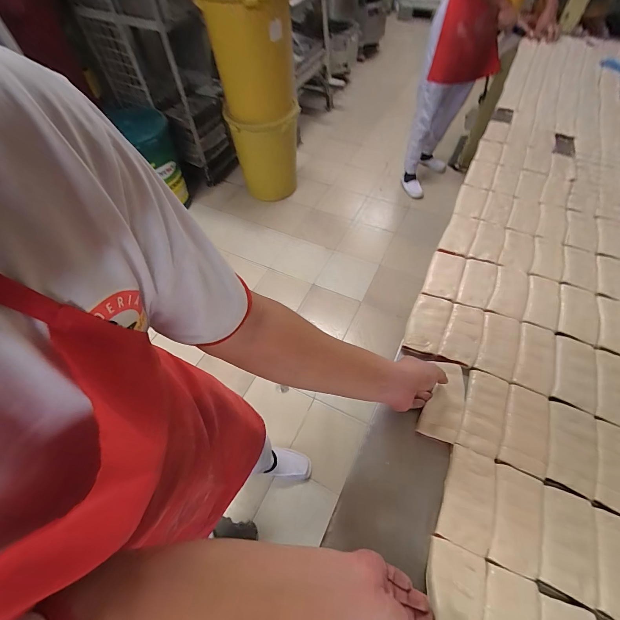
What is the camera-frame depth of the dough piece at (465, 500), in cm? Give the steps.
Opposite edges: (480, 455), (461, 547)
True size across the view ≈ 14.2 cm
Apparent size = sqrt((480 - 461)^2 + (547 - 455)^2) = 94 px
Focal length ≈ 300 px
Depth = focal length * true size / apparent size = 300 * 14.2 / 94 = 45.3 cm
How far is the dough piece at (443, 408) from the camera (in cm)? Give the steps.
Opposite edges: (458, 365), (434, 439)
True size across the view ≈ 13.8 cm
Apparent size = sqrt((458 - 434)^2 + (439 - 365)^2) = 78 px
Depth = focal length * true size / apparent size = 300 * 13.8 / 78 = 53.1 cm
